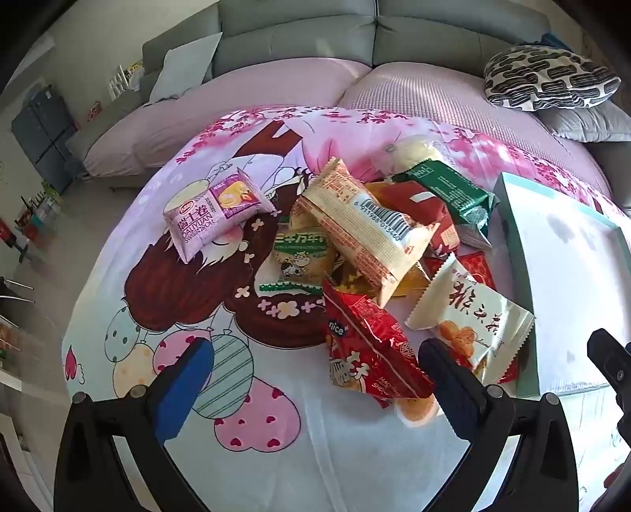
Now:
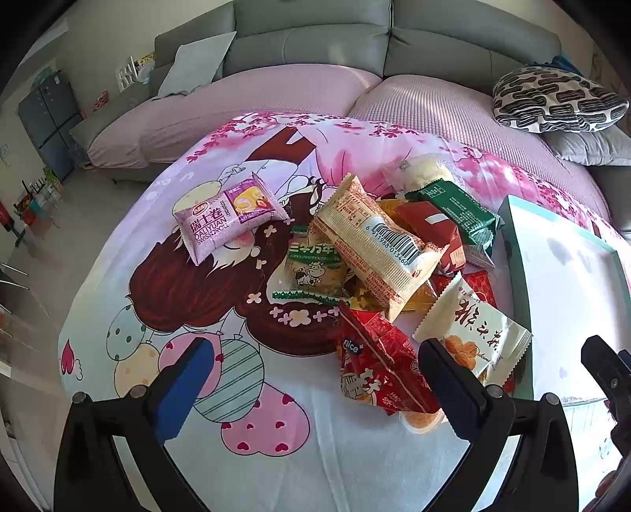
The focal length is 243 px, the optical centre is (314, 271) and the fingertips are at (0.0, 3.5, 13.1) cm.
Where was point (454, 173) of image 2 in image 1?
[443, 152]
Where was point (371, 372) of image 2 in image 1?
[358, 354]
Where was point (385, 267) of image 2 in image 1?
[376, 243]
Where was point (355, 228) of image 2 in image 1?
[343, 204]
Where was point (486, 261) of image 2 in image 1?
[482, 241]
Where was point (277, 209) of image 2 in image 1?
[263, 202]
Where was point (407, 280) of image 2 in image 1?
[400, 256]
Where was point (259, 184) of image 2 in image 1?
[244, 179]
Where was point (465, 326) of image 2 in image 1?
[460, 310]
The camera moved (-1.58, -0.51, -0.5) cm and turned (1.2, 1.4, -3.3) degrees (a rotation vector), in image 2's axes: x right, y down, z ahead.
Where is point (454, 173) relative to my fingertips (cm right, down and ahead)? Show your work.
In image 1: (443, 152)
Lens distortion: too large to triangulate
Estimated depth ≈ 22.2 cm
Right of the camera ≈ 15.6 cm
Down from the camera ≈ -11.0 cm
From the fingertips = (right, down, depth) - fingertips = (15.6, -11.0, 22.2) - (0.0, 3.5, 13.1) = (15.6, -14.5, 9.1) cm
Between the fingers? no
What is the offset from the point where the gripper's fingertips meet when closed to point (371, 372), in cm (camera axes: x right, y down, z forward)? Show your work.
In image 1: (358, 354)
Lens distortion: too large to triangulate
Estimated depth ≈ 12.0 cm
Right of the camera ≈ 3.1 cm
Down from the camera ≈ 5.4 cm
From the fingertips = (right, down, depth) - fingertips = (3.1, 5.4, 12.0) - (0.0, 3.5, 13.1) = (3.1, 1.9, -1.1) cm
Between the fingers? maybe
